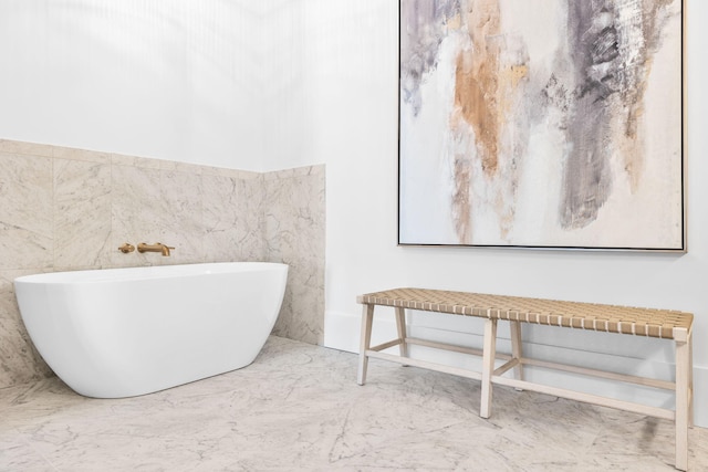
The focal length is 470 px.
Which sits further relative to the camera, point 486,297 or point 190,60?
point 190,60

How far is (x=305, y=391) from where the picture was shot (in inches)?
82.0

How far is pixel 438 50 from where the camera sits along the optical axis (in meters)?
2.38

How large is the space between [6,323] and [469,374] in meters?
2.10

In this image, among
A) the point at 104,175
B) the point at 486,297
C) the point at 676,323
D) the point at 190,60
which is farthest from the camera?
the point at 190,60

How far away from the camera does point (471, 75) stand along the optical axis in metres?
2.25

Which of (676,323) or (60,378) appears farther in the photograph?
(60,378)

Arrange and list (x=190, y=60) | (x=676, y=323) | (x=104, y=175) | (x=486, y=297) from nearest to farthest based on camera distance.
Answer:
(x=676, y=323), (x=486, y=297), (x=104, y=175), (x=190, y=60)

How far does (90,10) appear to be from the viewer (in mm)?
2480

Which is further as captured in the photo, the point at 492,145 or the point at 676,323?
the point at 492,145

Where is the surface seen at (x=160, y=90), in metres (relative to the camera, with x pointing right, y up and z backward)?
(-1.15, 0.87, -2.79)

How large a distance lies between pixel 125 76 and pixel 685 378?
290cm

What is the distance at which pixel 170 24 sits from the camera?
2.85m

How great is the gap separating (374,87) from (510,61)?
32.1 inches

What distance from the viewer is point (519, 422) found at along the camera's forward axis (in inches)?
68.6

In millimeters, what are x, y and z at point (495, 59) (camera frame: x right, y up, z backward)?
(654, 820, -2174)

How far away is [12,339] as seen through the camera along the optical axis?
220 centimetres

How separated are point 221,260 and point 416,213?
1374 mm

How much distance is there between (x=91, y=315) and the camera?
180cm

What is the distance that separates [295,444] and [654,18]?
2033 mm

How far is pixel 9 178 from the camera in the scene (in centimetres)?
218

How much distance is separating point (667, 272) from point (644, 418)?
0.56 meters

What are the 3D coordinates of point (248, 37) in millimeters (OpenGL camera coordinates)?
(-737, 1389, -3273)
